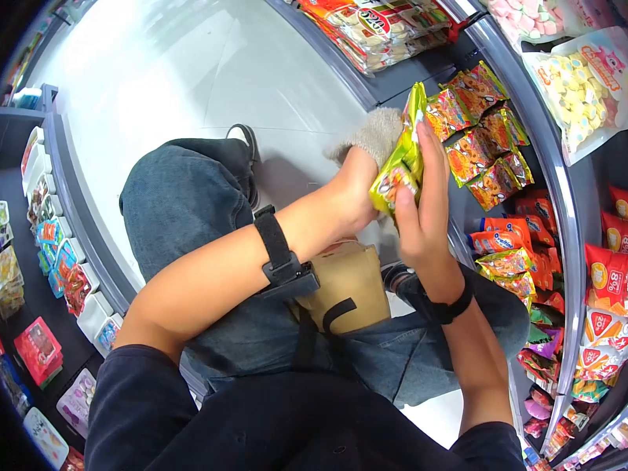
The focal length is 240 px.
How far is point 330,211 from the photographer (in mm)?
218

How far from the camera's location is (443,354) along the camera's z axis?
0.331 m

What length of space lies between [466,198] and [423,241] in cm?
52.1

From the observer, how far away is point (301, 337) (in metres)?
0.415

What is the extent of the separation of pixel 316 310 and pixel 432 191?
1.213ft

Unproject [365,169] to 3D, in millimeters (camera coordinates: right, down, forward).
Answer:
(46, -60, 210)

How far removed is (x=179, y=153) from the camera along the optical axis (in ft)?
0.778

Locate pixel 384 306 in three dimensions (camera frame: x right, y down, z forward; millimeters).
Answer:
(158, 163, 516)

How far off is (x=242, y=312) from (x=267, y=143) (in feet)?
1.953

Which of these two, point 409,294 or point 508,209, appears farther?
point 508,209

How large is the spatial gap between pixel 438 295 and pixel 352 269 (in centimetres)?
24.3

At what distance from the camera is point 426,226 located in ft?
0.751

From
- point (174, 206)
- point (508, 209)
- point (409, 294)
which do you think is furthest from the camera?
point (508, 209)

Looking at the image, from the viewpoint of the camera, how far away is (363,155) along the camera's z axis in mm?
211

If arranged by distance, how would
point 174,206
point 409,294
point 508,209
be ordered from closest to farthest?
point 174,206 < point 409,294 < point 508,209

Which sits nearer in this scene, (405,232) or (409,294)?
(405,232)

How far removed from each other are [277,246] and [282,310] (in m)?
0.216

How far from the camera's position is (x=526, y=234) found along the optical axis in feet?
1.509

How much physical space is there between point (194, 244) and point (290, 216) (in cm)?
11.2

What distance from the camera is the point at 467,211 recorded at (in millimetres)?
620

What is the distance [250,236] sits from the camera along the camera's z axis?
221 millimetres

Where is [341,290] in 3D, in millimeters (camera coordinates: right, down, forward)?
(58, 116, 499)
